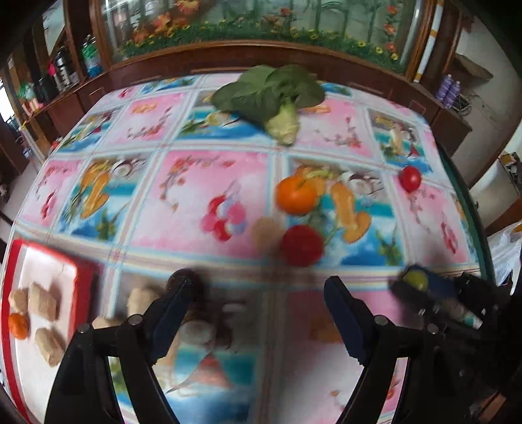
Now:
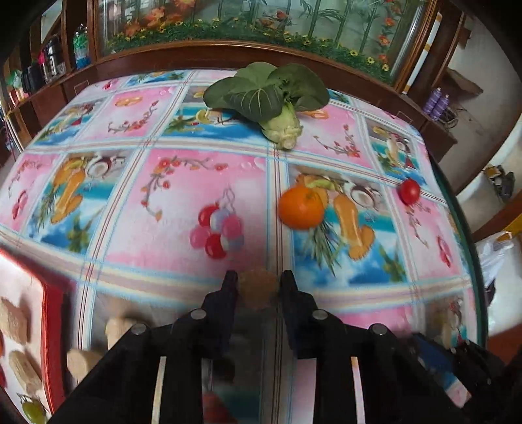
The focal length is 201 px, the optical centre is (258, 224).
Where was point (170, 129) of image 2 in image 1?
[184, 132]
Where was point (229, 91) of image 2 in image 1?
[233, 95]
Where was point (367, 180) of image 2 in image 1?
[367, 169]
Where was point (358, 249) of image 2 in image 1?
[353, 232]
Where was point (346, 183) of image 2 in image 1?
[344, 172]
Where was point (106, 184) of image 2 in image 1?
[129, 183]
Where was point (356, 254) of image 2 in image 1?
[351, 237]
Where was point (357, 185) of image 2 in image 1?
[355, 174]
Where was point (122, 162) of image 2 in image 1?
[142, 164]
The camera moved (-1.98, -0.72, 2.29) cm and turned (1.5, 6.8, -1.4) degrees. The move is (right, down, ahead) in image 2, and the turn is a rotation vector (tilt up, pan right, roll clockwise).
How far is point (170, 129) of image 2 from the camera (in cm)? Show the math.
Match in image 1: (184, 132)
Lens distortion: too large to triangulate
Estimated depth ≈ 19.7 cm
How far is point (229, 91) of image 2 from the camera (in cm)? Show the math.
Match in image 1: (233, 95)
Lens distortion: too large to triangulate
Estimated depth ≈ 18.4 cm
